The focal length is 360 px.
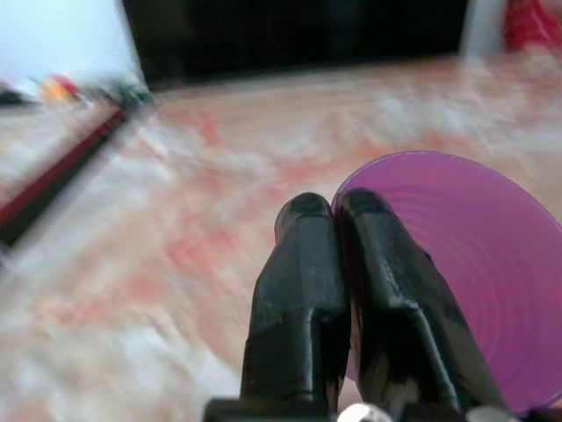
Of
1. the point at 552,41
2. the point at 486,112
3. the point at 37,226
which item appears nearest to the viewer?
the point at 37,226

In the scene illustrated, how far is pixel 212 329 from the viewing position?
24.3cm

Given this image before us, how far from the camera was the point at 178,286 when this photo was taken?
0.918ft

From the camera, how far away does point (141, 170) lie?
46.2 centimetres

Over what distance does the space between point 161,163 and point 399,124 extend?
334 millimetres

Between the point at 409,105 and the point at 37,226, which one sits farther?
the point at 409,105

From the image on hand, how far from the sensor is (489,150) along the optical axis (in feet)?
1.351

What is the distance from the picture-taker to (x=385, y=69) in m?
0.860

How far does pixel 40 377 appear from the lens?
0.738ft

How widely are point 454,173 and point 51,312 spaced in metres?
0.295

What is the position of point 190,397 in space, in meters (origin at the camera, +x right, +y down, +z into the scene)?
(-0.052, 0.109, 0.205)

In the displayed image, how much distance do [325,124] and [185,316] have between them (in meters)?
0.365

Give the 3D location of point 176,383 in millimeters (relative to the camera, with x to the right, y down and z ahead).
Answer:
(-63, 105, 213)

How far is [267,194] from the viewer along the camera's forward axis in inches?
14.91

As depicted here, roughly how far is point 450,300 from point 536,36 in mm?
1275

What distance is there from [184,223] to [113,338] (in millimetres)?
132

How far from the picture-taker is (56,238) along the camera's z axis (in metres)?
0.353

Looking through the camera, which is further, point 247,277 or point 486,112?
point 486,112

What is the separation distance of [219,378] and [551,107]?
0.564 metres

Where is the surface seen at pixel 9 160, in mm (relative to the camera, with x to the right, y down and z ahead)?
(-426, -76, 551)

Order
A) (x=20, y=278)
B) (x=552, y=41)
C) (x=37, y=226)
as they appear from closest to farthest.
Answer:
(x=20, y=278) → (x=37, y=226) → (x=552, y=41)

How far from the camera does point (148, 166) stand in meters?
0.470

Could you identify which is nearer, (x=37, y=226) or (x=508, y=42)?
(x=37, y=226)
